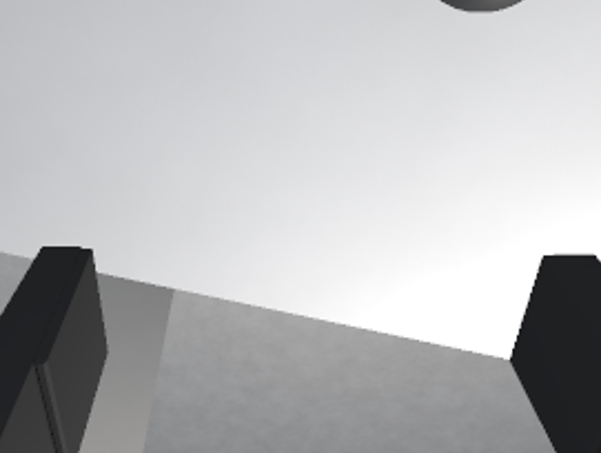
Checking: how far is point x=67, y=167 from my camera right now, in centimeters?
22.5 centimeters
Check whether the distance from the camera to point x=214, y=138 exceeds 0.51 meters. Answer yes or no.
no
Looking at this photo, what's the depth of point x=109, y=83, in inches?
8.0 inches
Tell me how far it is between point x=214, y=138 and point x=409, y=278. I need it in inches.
4.4 inches
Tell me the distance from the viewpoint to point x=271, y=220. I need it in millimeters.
246 millimeters
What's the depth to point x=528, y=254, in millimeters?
264 millimeters
